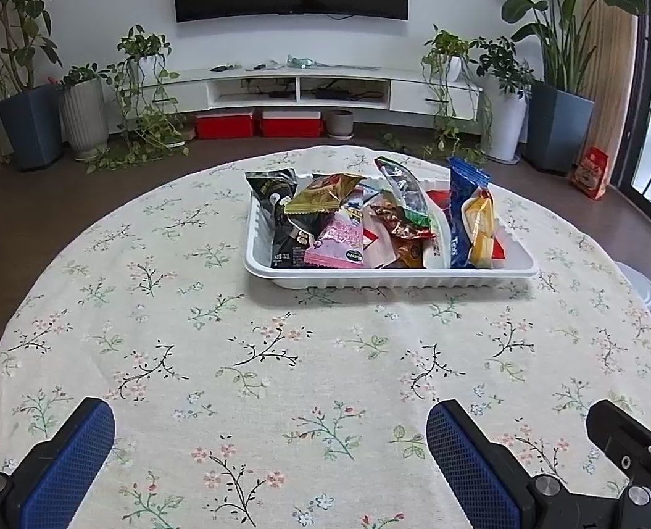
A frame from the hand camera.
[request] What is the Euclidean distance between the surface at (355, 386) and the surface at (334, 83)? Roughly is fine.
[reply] 217 cm.
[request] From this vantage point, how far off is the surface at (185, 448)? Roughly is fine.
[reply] 20 cm.
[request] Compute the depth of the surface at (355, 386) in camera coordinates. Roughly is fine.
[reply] 24 cm.
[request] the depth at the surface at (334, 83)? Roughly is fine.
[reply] 209 cm.
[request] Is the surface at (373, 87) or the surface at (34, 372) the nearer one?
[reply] The surface at (34, 372).
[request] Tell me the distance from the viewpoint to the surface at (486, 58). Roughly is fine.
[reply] 185 cm.
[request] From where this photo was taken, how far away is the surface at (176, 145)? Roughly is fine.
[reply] 194 cm.
